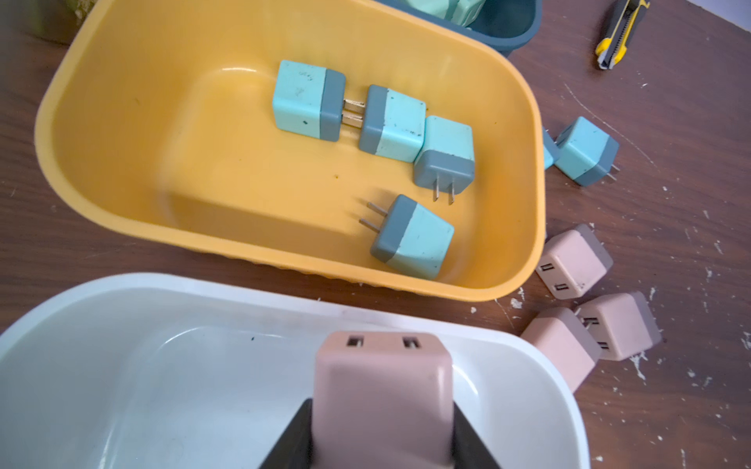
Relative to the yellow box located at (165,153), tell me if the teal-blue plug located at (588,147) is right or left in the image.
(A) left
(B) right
B
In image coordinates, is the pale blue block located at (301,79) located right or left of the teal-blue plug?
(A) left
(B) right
A
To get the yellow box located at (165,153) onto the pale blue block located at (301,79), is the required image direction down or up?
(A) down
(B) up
B
